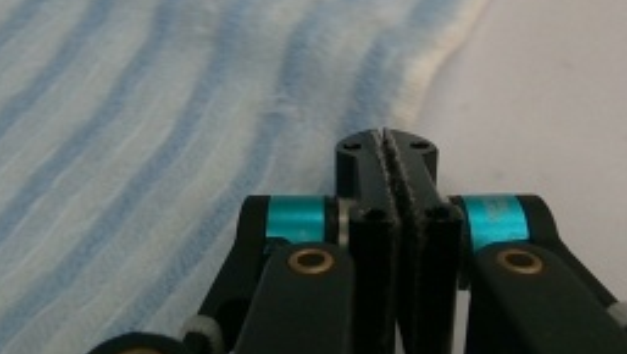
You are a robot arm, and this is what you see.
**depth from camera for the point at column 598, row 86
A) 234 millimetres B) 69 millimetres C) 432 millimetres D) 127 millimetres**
D

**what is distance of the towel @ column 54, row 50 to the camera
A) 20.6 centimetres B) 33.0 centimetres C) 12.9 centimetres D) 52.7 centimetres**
C

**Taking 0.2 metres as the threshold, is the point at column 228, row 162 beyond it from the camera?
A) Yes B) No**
B

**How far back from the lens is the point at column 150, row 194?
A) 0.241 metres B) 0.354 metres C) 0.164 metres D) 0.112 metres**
D

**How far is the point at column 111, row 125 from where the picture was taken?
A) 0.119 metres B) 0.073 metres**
A

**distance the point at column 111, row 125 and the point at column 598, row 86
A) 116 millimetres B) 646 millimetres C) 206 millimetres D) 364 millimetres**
A

